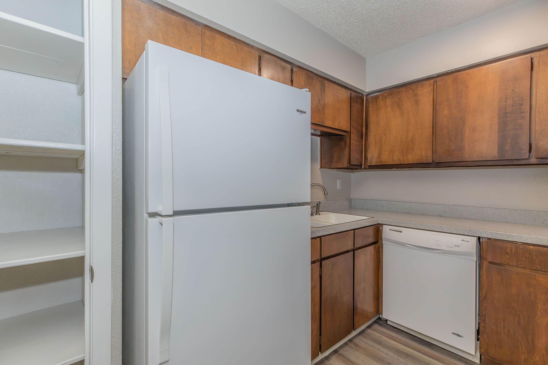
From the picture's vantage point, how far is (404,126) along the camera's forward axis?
2314 millimetres

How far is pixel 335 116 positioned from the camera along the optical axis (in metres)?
2.23

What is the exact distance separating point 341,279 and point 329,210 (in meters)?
0.93

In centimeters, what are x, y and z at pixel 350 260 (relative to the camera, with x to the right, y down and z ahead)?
(57, 58, 187)

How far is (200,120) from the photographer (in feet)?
3.04

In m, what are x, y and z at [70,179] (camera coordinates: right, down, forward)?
(-1.01, -0.01, 1.25)

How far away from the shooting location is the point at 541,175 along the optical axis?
6.15 ft

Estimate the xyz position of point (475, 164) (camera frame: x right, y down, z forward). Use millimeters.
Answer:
(1564, -143, 1956)

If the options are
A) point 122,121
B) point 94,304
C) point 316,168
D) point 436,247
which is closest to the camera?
point 94,304

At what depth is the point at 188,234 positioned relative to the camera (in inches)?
35.3

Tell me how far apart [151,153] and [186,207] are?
0.22 meters

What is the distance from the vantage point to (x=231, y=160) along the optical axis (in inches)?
39.6

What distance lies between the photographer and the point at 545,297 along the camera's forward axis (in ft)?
4.70

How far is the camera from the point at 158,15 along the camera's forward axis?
1.26 metres

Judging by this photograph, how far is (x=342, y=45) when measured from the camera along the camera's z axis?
2324 mm

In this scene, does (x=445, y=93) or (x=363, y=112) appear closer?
(x=445, y=93)

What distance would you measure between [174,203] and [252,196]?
33cm

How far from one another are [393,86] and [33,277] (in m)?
2.92

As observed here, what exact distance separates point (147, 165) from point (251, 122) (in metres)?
0.44

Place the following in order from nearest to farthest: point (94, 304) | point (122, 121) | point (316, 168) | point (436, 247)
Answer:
point (94, 304)
point (122, 121)
point (436, 247)
point (316, 168)

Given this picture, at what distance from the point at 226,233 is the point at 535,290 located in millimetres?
1820

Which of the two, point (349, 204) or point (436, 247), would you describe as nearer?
point (436, 247)

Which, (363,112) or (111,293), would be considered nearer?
(111,293)
